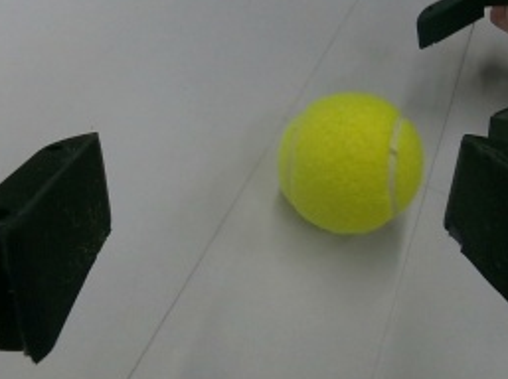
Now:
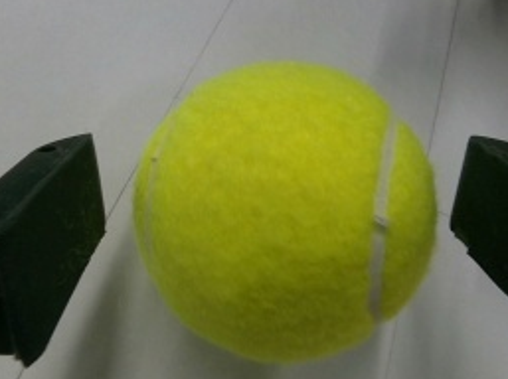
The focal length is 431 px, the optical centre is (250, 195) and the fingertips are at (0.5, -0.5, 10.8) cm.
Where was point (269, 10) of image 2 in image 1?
[338, 75]
